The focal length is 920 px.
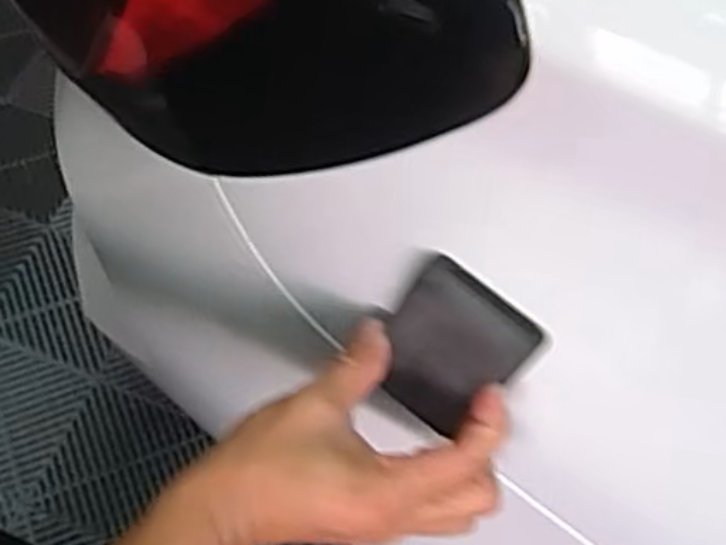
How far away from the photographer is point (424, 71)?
346 mm

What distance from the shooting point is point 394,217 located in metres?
0.40

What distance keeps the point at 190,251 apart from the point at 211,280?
2.0 cm

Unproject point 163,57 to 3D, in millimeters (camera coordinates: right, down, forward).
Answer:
(-90, -97, 413)

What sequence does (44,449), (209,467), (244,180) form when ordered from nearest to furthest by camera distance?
1. (209,467)
2. (244,180)
3. (44,449)

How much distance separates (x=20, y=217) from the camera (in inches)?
55.60

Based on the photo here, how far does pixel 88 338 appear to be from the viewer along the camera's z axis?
133.9 cm

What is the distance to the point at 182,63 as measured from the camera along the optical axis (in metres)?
0.41

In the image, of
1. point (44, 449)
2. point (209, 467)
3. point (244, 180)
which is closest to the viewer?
point (209, 467)

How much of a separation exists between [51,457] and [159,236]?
84.4 centimetres

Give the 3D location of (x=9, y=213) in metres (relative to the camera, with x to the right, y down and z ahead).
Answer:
(-0.552, -0.092, 1.415)

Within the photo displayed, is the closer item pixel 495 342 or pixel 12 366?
pixel 495 342

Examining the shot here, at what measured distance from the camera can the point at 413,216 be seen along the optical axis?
0.40 m

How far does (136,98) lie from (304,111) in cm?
10.8

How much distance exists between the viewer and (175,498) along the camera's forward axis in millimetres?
373

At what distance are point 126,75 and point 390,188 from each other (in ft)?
0.48

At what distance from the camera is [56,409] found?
1.28 m

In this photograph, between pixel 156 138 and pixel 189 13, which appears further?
pixel 156 138

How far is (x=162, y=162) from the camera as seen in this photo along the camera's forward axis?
47.1 centimetres

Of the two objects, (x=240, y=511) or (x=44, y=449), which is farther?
(x=44, y=449)

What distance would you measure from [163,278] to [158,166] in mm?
91

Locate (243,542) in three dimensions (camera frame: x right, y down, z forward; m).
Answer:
(-0.051, 0.116, 0.392)

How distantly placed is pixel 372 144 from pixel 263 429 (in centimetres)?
12.9
